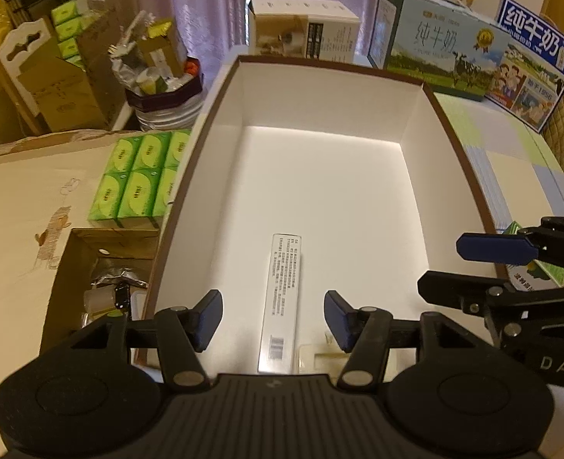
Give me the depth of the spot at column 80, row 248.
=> Close to 496 mm.
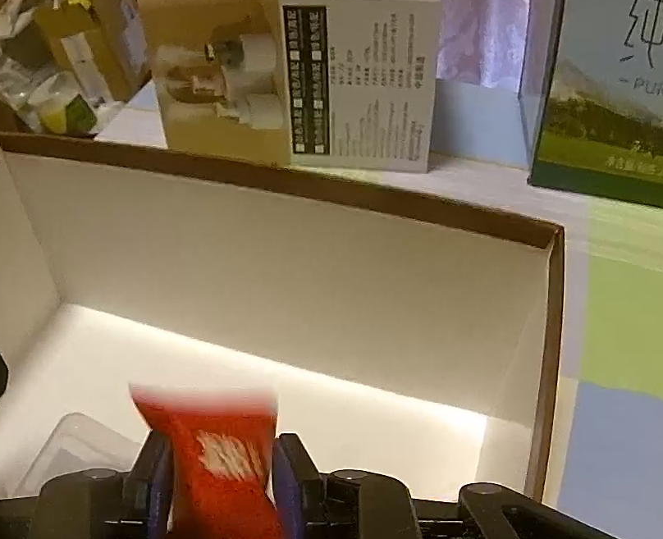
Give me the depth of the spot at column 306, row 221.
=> Close to 233 mm.
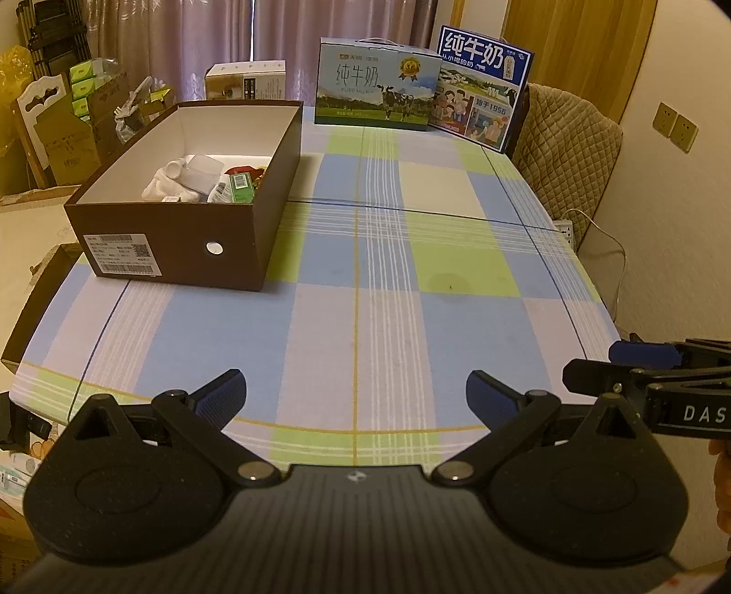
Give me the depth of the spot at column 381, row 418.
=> Close to 298 mm.
